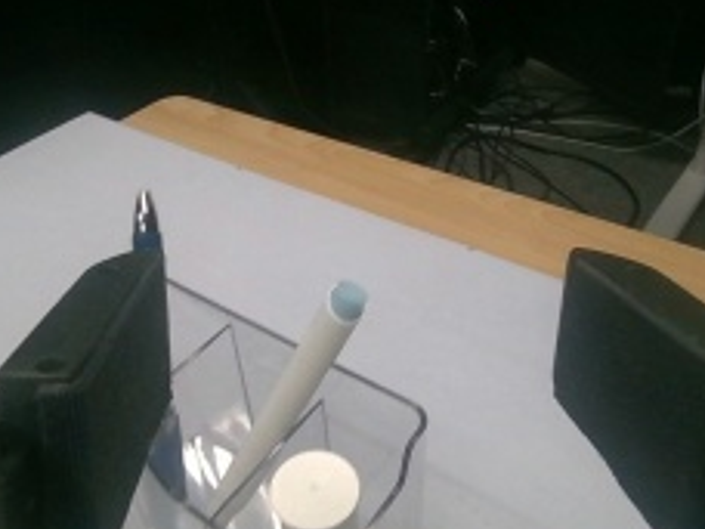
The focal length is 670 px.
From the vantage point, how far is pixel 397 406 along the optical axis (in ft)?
0.687

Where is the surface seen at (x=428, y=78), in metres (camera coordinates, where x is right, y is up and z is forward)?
(0.187, 0.466, 1.702)

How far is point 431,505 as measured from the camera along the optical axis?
0.291 meters

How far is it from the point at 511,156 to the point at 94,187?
4.766 feet

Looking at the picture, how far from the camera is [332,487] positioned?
0.199 m

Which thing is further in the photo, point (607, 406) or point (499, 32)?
point (499, 32)

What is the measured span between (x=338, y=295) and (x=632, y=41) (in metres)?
1.721

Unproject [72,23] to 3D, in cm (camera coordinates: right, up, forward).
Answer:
(-44.6, 38.4, 102.7)

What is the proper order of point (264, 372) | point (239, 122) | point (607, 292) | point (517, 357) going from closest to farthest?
point (607, 292), point (264, 372), point (517, 357), point (239, 122)

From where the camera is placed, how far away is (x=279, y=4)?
145.0 centimetres

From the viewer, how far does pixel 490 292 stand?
395 millimetres

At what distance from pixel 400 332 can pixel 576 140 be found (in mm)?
1627

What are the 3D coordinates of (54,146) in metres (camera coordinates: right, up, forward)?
(-0.261, 0.103, 0.564)

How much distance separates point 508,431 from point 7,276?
326 millimetres

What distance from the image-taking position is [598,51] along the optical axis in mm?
1762

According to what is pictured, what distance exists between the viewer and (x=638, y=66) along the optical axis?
1700mm

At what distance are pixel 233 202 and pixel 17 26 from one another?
67.2 cm

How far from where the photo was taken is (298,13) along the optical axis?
1.506 metres

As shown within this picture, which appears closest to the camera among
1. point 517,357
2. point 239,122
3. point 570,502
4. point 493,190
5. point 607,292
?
point 607,292

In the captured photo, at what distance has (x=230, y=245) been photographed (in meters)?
0.444

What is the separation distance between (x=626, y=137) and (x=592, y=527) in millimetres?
1723

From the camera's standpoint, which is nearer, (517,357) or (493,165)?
(517,357)

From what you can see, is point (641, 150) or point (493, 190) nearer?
point (493, 190)
